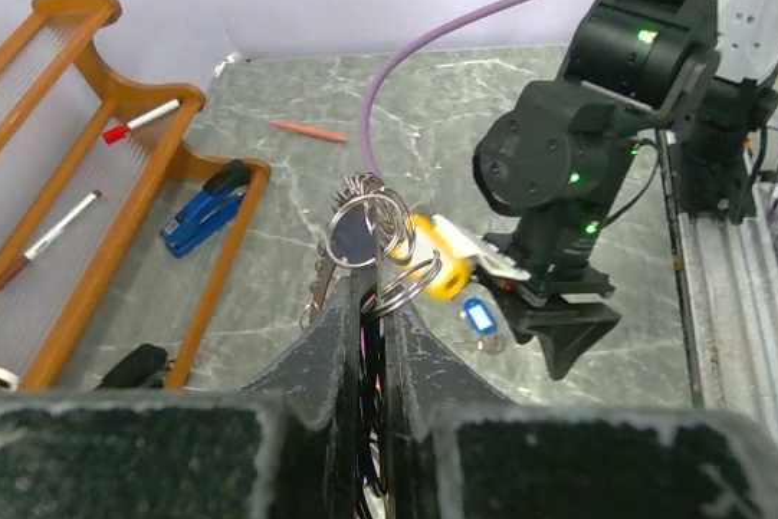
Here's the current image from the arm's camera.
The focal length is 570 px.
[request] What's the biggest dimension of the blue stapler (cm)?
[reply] 15.5
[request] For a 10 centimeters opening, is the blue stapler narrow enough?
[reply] yes
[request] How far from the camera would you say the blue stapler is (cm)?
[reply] 75.7
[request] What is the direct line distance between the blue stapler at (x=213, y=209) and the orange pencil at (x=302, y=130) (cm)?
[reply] 19.4
